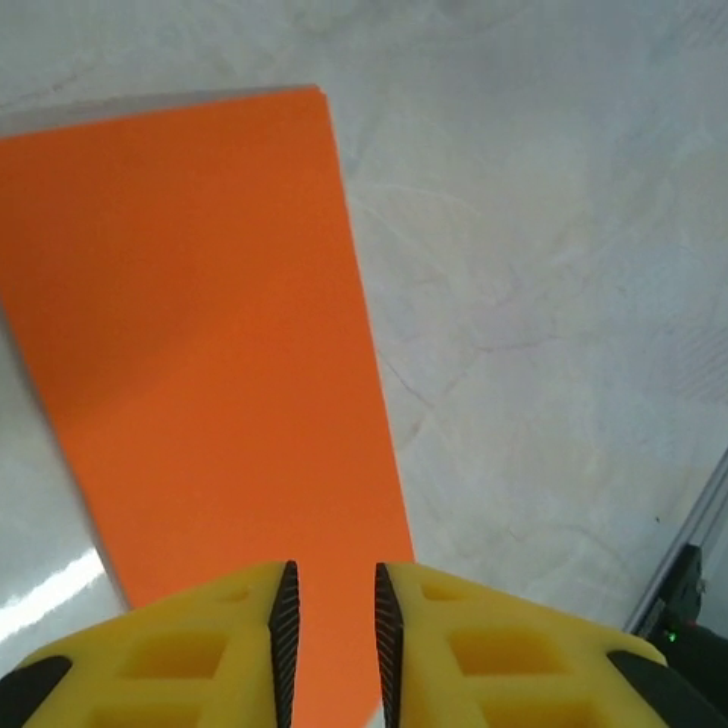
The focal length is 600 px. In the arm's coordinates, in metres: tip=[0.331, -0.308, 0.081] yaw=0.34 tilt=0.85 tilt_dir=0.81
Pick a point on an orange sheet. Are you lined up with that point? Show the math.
Orange sheet: at (166, 251)
Going straight down, the gripper lands at: (146, 504)
Offset right in the picture ≈ 0.006 m
Offset up in the picture ≈ 0.056 m
Picture right, in the arm's axes = (cos(yaw), sin(yaw)) = (cos(0.34), sin(0.34)) = (0.943, 0.333)
Picture up, in the arm's axes = (-sin(yaw), cos(yaw)) = (-0.333, 0.943)
Move = offset right × picture right + offset up × picture up = 0.006 × (0.943, 0.333) + 0.056 × (-0.333, 0.943) = (-0.013, 0.055) m
Target = tip + move = (0.331, -0.308) + (-0.013, 0.055) = (0.318, -0.253) m
Distance to move = √((-0.013)² + 0.055²) = 0.057 m
Lined up (within 0.02 m)? 0.057 ≥ 0.02, so no
